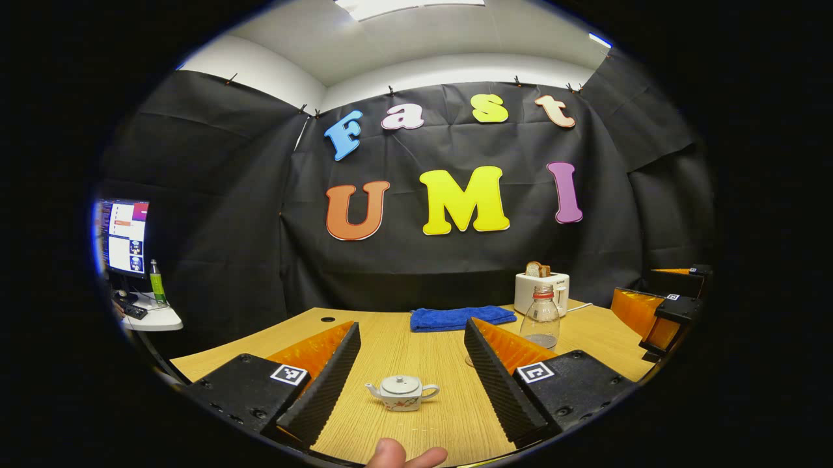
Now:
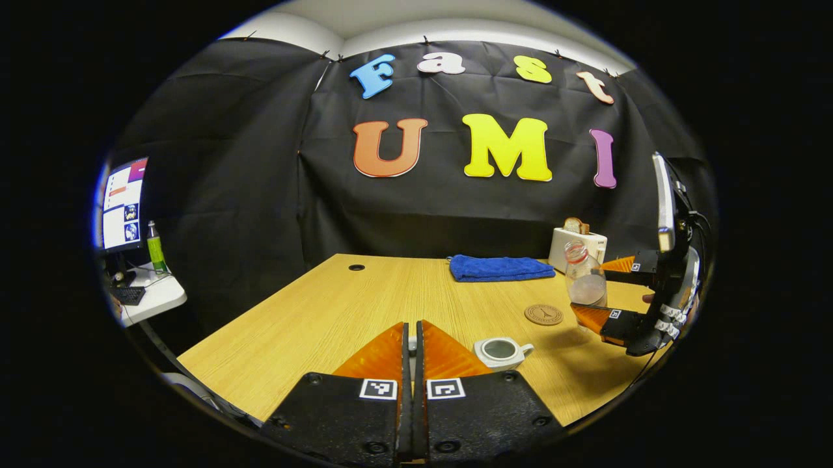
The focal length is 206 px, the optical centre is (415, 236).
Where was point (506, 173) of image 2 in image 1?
[463, 227]
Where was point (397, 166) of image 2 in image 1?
[363, 229]
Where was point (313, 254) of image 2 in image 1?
[295, 308]
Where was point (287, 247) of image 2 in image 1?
[271, 299]
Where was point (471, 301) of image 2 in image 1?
[418, 348]
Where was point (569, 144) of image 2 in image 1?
[527, 185]
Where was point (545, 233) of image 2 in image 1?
[508, 280]
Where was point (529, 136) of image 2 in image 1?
[484, 186]
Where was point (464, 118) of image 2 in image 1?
[422, 177]
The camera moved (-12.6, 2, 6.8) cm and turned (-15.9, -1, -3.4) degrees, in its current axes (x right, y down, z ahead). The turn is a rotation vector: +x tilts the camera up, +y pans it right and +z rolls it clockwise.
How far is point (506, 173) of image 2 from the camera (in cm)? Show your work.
Same point in image 1: (463, 227)
Lens distortion: too large to triangulate
Depth by eye: about 66.5 cm
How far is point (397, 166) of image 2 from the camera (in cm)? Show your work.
Same point in image 1: (363, 229)
Lens distortion: too large to triangulate
Depth by eye: about 74.2 cm
